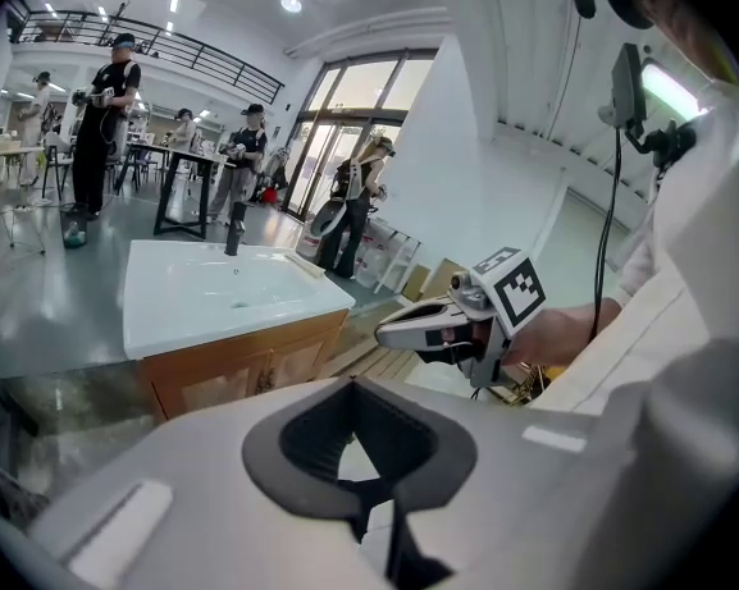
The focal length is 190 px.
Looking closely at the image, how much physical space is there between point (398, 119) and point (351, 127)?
1.14m

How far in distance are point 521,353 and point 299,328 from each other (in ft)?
1.57

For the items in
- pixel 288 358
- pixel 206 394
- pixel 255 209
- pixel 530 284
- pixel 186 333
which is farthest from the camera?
pixel 255 209

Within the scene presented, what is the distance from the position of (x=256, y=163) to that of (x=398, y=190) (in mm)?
1912

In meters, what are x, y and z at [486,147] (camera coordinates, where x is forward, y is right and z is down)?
(1.895, 1.524, -1.852)

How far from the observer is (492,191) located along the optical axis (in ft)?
6.51

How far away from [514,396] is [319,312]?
2.54 meters

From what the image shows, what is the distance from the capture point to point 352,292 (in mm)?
1996

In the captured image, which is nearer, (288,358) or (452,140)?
(288,358)

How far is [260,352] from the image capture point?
0.42 m

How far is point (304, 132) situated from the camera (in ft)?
12.36

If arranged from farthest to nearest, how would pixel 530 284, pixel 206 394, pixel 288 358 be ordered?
pixel 288 358, pixel 206 394, pixel 530 284

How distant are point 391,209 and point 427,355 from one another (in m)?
2.76

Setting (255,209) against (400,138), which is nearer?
(400,138)

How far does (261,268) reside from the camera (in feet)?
1.95

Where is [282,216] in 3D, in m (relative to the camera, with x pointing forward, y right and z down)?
(3.590, -1.800, -1.625)

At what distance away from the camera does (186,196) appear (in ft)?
6.79

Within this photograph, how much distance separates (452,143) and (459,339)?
2.98 m

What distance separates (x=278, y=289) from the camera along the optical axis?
58.5cm

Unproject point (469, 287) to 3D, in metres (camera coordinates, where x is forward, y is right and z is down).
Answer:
(0.224, 0.122, -0.009)

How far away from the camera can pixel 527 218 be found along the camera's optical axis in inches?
72.55

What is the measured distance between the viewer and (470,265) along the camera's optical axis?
2.24 meters

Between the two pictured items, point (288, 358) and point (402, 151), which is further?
point (402, 151)
